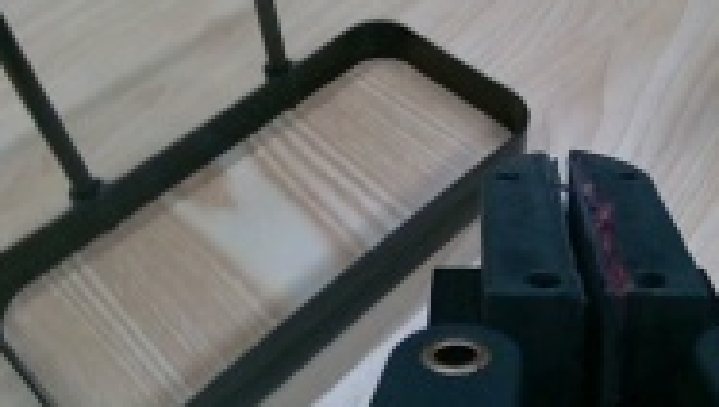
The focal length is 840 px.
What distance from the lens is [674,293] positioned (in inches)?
2.92

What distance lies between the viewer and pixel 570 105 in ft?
1.186

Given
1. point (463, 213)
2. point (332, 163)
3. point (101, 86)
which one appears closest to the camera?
point (463, 213)

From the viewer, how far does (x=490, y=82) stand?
337 mm

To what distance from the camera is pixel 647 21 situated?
392 millimetres

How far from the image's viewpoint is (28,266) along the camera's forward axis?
0.318 m

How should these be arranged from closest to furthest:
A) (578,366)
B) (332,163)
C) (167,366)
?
(578,366), (167,366), (332,163)

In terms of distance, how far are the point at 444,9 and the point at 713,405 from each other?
0.367 m

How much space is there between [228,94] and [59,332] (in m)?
0.133

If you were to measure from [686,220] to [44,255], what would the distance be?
0.795ft

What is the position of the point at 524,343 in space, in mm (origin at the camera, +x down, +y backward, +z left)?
(13, -78, -16)

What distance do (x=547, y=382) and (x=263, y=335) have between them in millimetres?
228

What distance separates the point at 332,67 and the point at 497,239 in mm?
291

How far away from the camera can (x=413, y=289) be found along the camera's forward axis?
0.312m

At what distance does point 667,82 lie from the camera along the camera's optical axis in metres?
0.364

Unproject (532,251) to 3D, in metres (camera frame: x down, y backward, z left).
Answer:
(0.005, -0.085, -0.018)

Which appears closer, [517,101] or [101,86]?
[517,101]

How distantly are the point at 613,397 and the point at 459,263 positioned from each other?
238 mm

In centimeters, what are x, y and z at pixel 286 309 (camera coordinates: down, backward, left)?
(3.7, -30.4, 2.5)

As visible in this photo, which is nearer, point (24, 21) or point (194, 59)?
point (194, 59)

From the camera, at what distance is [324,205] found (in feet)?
1.087

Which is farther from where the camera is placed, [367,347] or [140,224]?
[140,224]

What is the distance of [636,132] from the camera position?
0.347 m
